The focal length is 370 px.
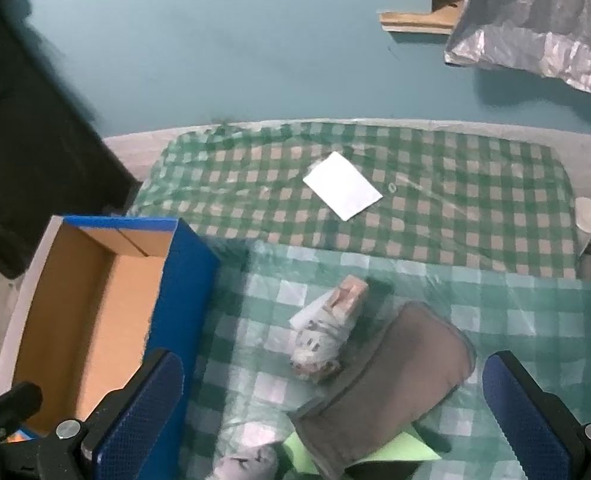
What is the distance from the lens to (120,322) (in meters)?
0.474

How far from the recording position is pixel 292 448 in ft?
1.148

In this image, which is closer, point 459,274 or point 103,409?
point 103,409

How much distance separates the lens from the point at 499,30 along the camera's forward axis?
1.736ft

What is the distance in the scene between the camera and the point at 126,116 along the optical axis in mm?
1056

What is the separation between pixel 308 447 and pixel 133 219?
12.53 inches

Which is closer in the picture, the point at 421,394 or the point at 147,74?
the point at 421,394

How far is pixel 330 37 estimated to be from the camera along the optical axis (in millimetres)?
709

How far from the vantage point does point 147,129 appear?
3.641 feet

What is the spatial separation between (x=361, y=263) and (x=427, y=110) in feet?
1.933

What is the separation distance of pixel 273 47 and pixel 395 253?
54.6cm

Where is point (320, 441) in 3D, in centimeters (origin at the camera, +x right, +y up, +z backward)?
(1.8, -17.4, -28.1)

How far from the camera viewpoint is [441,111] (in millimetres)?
825

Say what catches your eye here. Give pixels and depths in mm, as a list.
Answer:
- grey soft toy [246, 466]: 312 mm
- white card [344, 185]: 877 mm
- folded grey cloth [388, 389]: 317 mm
- green sheet [405, 451]: 288 mm
- green checked tablecloth [524, 318]: 351 mm

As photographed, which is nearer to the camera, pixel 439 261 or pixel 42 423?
pixel 42 423

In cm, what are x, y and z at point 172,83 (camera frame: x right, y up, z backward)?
(-34.7, 43.1, -90.7)

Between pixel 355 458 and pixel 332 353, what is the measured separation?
0.110 metres

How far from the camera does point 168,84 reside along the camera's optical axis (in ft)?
3.001
